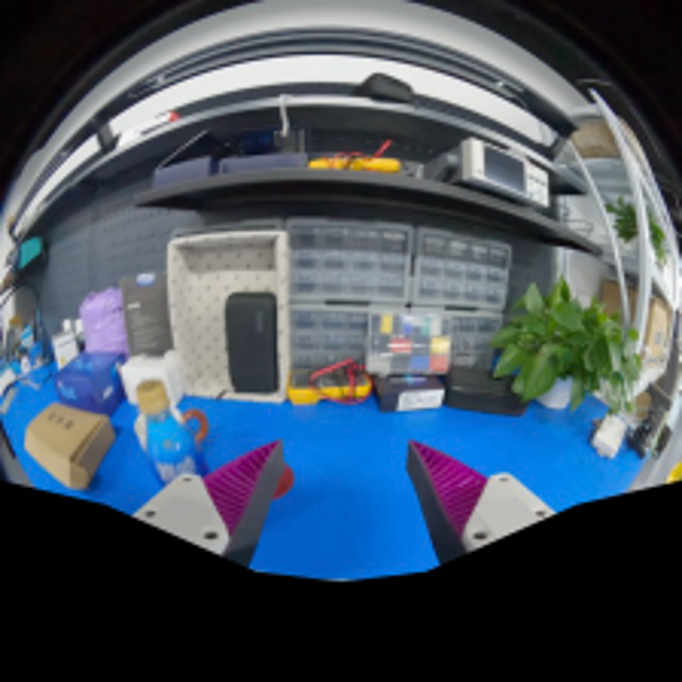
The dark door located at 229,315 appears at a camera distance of 48.4 centimeters.
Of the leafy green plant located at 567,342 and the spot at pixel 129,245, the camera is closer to the leafy green plant located at 567,342.
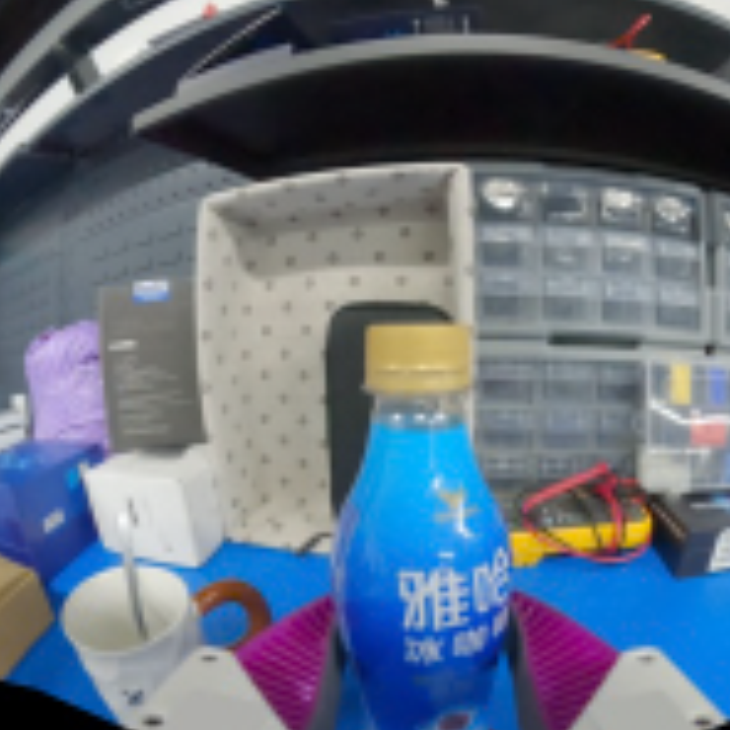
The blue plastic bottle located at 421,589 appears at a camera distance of 9.2 centimeters.
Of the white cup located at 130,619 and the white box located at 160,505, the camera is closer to the white cup.
